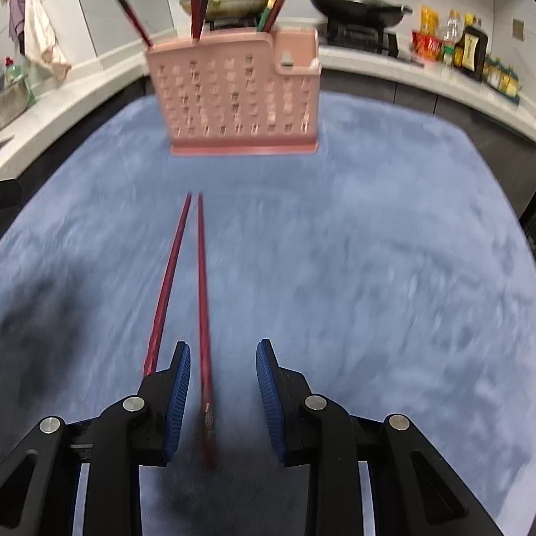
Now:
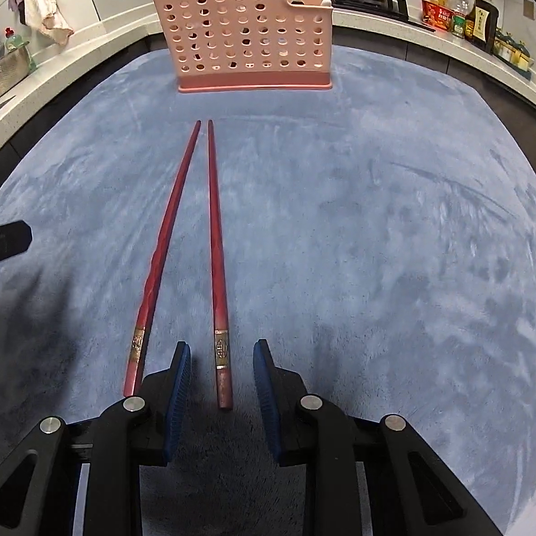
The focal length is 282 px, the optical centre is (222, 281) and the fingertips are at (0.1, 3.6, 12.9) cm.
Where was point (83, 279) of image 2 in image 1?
[89, 349]
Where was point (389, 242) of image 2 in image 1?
[356, 324]
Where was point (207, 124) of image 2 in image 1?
[197, 199]
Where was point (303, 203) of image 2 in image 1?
[281, 288]
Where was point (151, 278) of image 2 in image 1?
[149, 356]
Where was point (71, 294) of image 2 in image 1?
[79, 362]
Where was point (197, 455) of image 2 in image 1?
[189, 500]
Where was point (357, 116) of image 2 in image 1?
[340, 184]
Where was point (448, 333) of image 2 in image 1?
[403, 403]
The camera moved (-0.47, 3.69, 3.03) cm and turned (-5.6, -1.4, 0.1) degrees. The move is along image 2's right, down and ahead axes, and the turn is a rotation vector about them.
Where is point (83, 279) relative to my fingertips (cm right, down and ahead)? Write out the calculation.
Match in image 1: (89, 349)
Lens distortion: too large to triangulate
Depth by eye ≈ 17.9 cm
Right of the camera ≈ -9.6 cm
Down from the camera ≈ -0.2 cm
Offset = (right, down, depth) - fingertips = (-9.6, -0.2, 17.9) - (0.1, 3.6, 12.9) = (-9.7, -3.8, 5.0) cm
Between the fingers? no
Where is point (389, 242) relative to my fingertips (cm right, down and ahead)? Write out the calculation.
Match in image 1: (356, 324)
Lens distortion: too large to triangulate
Depth by eye ≈ 15.2 cm
Right of the camera ≈ 10.4 cm
Down from the camera ≈ -2.4 cm
Offset = (right, down, depth) - fingertips = (10.4, -2.4, 15.2) - (0.1, 3.6, 12.9) = (10.3, -6.0, 2.3) cm
Between the fingers? no
